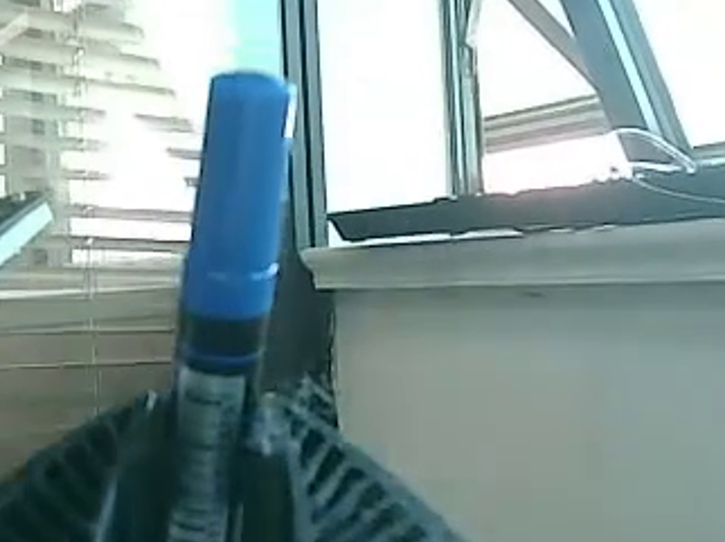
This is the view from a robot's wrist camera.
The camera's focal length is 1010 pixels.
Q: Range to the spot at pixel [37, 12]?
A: 74.4 centimetres
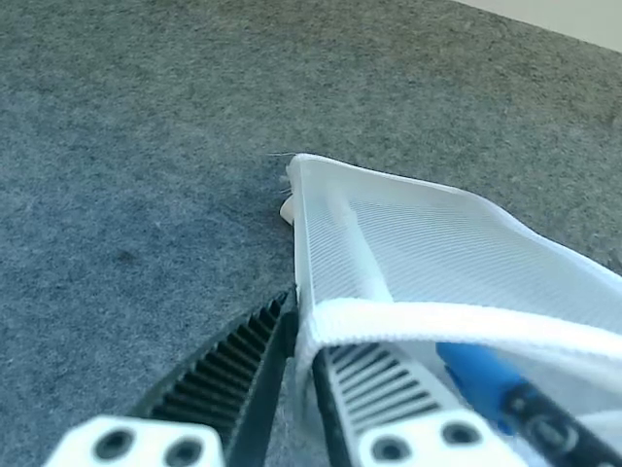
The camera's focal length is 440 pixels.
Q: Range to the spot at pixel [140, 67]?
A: 37.8 centimetres
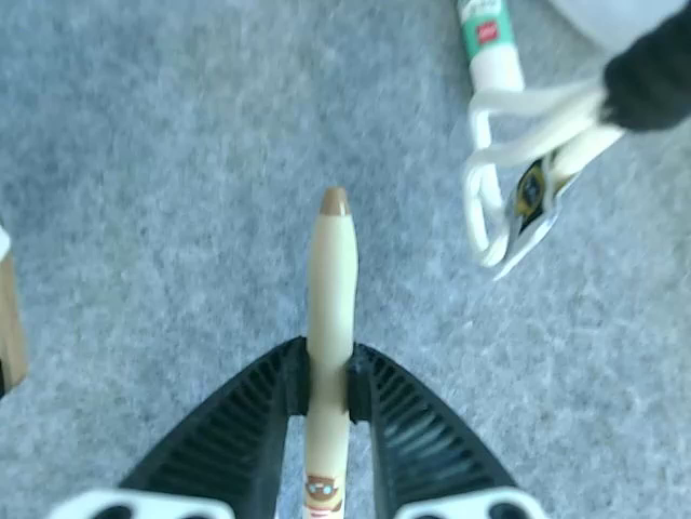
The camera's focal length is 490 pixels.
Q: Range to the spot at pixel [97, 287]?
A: 16.7 centimetres
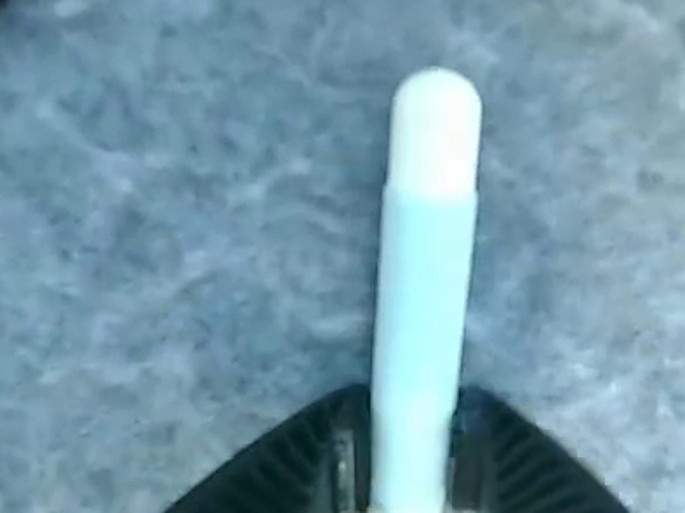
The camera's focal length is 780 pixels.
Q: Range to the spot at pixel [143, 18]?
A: 10.7 centimetres
